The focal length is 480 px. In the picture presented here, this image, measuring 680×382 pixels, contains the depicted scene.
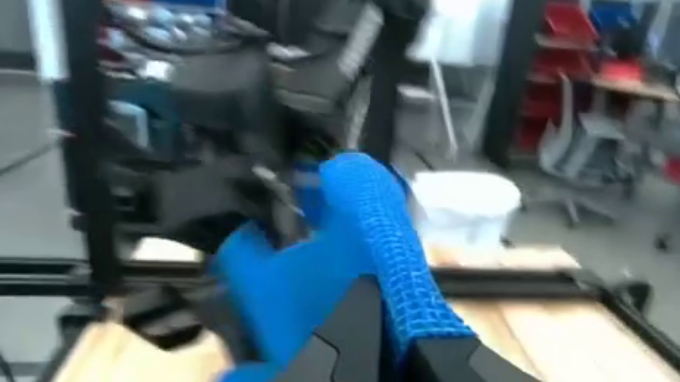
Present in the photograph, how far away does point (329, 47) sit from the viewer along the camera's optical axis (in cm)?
43.4

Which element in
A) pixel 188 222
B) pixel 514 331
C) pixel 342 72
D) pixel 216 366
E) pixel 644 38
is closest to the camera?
pixel 188 222

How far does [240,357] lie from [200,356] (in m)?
0.311

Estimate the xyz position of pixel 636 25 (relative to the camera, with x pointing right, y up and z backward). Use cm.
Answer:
(244.3, 135.8, -396.6)

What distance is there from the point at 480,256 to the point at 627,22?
4.088 metres

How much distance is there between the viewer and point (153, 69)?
2.241 metres

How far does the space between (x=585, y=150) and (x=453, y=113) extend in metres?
1.551

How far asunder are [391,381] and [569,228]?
11.457 feet

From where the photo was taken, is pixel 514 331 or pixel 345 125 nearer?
pixel 345 125

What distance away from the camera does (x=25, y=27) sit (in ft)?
15.614

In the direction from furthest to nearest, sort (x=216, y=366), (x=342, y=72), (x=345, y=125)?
1. (x=216, y=366)
2. (x=342, y=72)
3. (x=345, y=125)

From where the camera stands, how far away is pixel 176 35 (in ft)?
8.176

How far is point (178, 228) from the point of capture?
254 millimetres

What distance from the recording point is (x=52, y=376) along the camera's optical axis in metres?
0.483

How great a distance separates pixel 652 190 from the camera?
3.931 meters

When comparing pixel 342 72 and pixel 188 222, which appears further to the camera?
pixel 342 72

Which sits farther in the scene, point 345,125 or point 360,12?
point 360,12

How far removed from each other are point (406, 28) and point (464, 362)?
0.527 meters

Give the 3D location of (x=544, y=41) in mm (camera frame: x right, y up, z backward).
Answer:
(1669, 1216, -3941)

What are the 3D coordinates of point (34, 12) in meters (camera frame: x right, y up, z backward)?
(-3.017, 1.758, -4.712)

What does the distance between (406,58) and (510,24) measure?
3.819m

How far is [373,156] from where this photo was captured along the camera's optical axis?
2.017 ft

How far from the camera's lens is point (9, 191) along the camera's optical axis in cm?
287.9
